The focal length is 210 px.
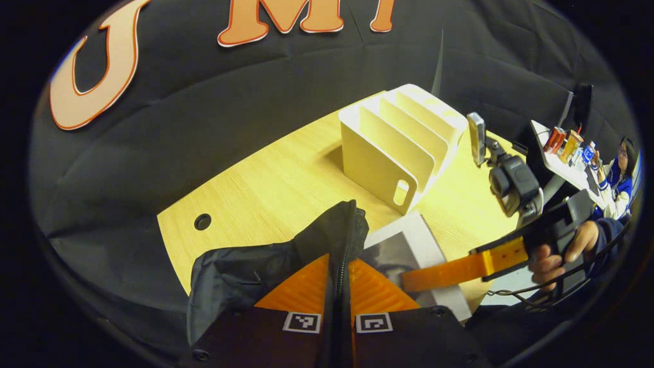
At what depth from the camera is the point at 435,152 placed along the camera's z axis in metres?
0.473

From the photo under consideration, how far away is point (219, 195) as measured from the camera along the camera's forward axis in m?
0.537

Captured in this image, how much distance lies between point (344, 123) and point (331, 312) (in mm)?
413

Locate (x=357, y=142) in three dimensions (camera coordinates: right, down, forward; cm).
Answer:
(6.6, -10.3, 43.1)

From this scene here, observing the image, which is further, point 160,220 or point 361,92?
point 361,92

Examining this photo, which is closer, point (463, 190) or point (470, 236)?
point (470, 236)

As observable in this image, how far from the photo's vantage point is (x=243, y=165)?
615mm

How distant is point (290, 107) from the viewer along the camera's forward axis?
0.610 m

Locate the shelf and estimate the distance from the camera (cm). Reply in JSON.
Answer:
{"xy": [397, 135], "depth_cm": 43.6}

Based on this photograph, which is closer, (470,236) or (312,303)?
(312,303)

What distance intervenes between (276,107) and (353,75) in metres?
0.338

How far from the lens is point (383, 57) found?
25.79 inches

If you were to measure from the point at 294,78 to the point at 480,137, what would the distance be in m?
0.517

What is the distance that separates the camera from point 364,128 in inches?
19.77

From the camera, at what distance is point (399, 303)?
0.081 metres

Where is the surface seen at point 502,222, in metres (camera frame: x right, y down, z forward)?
(0.483, 0.125, 0.400)

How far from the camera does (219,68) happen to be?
35.5 cm

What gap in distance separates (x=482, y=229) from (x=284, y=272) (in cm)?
47.9
